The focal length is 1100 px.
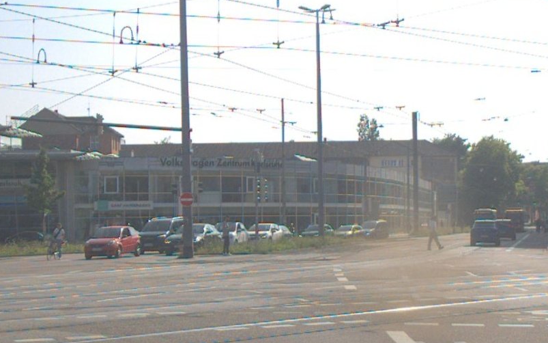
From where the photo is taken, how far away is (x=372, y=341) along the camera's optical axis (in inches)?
543

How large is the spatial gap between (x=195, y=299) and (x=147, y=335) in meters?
6.85

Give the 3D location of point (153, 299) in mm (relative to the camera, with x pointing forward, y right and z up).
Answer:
(21679, -2362, -2401)

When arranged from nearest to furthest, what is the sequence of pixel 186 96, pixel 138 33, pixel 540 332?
1. pixel 540 332
2. pixel 138 33
3. pixel 186 96

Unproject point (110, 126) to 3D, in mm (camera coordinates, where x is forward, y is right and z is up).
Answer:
(48810, -7184, 1866)

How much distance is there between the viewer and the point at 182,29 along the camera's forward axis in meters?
48.0

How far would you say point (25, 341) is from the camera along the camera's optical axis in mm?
14231

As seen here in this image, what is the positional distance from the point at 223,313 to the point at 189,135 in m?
30.3

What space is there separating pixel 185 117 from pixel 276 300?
27399 mm

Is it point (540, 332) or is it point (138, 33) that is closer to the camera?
point (540, 332)

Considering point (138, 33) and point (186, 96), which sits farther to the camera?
point (186, 96)

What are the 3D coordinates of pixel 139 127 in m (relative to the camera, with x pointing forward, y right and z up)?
(48.39, -5.88, 1.84)

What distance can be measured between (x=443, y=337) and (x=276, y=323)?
297 cm

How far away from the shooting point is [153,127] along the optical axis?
48.3 meters

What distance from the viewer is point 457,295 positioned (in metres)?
21.3

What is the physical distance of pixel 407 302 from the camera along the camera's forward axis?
2002 centimetres

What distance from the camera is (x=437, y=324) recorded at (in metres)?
16.0

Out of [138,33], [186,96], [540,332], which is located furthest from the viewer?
[186,96]

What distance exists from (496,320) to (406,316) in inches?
57.5

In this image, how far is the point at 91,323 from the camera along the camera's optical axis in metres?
16.7

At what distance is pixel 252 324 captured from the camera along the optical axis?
16.3 meters

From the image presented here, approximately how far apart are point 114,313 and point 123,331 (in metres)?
3.32
